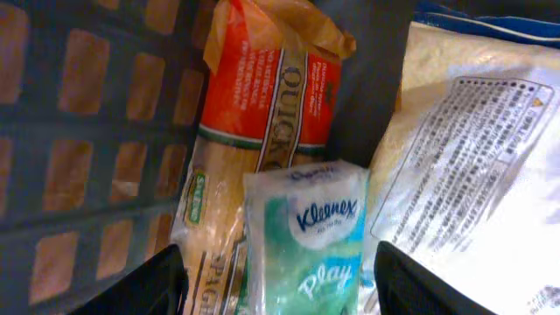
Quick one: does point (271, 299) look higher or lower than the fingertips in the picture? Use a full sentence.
Point (271, 299) is lower in the picture.
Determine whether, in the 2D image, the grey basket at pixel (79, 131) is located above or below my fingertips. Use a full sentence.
The grey basket at pixel (79, 131) appears above the fingertips in the 2D image.
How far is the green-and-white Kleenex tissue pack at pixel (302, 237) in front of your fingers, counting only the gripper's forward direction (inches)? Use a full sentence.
The green-and-white Kleenex tissue pack at pixel (302, 237) lies ahead of the gripper tips, along the gripper axis, by 0.8 in.
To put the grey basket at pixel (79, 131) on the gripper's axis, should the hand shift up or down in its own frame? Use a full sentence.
In gripper coordinates, the vertical direction toward the grey basket at pixel (79, 131) is up.
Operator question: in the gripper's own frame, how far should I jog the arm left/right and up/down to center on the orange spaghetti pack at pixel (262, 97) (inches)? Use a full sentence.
To line the gripper up with the orange spaghetti pack at pixel (262, 97) in its own frame, it should move 0.3 in left and 1.5 in up.
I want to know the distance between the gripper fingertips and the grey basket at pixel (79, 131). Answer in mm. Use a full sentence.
Right now, the grey basket at pixel (79, 131) is 86 mm from the gripper tips.
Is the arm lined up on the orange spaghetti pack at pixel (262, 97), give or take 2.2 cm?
No.
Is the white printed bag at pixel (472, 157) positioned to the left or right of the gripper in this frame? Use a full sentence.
With the gripper as reference, the white printed bag at pixel (472, 157) sits to the right.
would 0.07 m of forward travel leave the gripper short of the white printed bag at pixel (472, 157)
No.
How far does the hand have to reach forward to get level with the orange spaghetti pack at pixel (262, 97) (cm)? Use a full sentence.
The approach depth from the fingertips to the orange spaghetti pack at pixel (262, 97) is about 6.1 cm.
